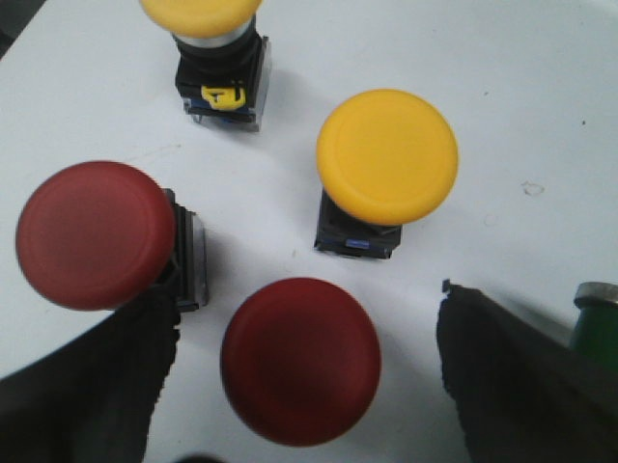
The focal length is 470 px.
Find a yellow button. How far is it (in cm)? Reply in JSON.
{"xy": [387, 149], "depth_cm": 12.5}
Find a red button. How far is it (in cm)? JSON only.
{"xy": [98, 226], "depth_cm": 11.8}
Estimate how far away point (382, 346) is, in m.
0.186
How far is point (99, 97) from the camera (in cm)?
20.8
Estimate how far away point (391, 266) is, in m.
0.194
